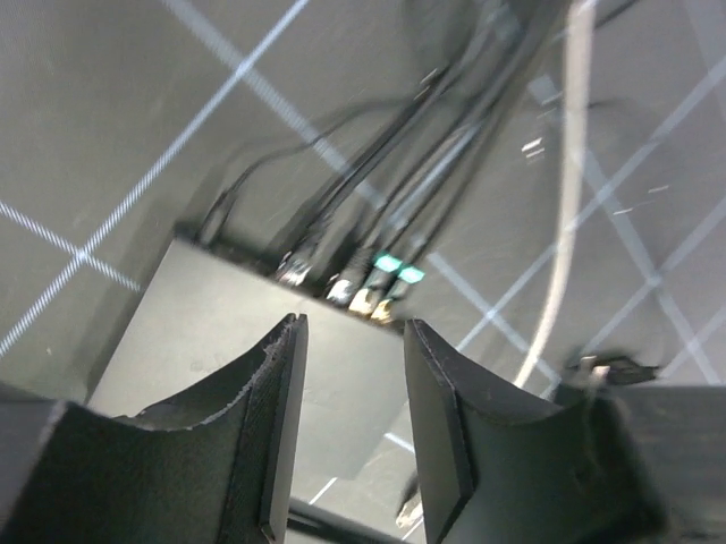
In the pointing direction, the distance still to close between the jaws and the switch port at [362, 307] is 2.2 inches.
